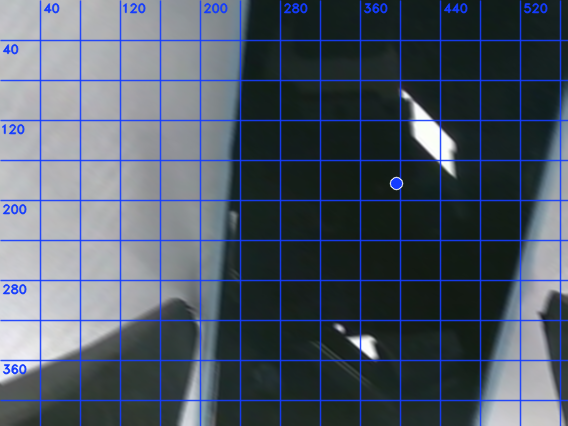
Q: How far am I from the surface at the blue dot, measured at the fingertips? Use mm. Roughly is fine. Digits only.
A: 32
